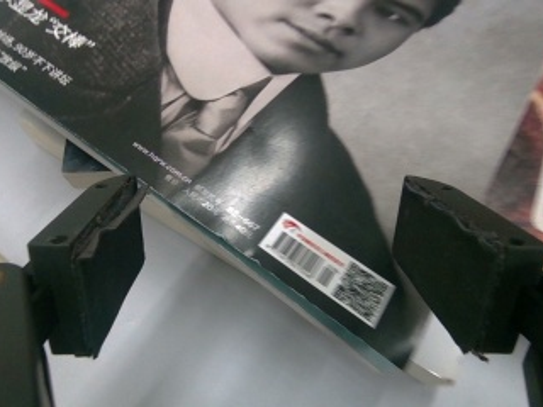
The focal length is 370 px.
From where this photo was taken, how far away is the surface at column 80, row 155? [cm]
It's 12.8 cm away.
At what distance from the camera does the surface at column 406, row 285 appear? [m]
It's 0.100 m away.
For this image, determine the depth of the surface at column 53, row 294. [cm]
The surface at column 53, row 294 sits about 6.6 cm away.
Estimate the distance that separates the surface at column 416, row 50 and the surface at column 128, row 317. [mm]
Close to 158 mm.
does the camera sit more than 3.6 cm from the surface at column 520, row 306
yep
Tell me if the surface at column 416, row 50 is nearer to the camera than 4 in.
nope
